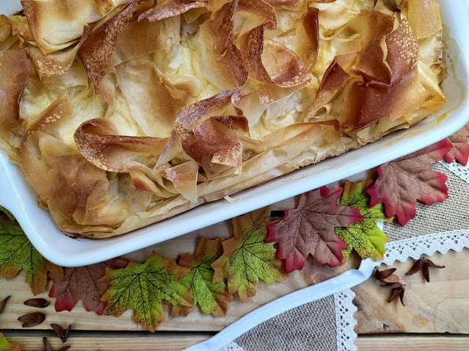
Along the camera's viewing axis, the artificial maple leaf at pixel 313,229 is 503 mm out.
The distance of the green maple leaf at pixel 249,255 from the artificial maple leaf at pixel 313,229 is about 53 mm.
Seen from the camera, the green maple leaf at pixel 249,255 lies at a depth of 500 mm.
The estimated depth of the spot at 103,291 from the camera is 491 mm.
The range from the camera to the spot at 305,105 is 464 mm.
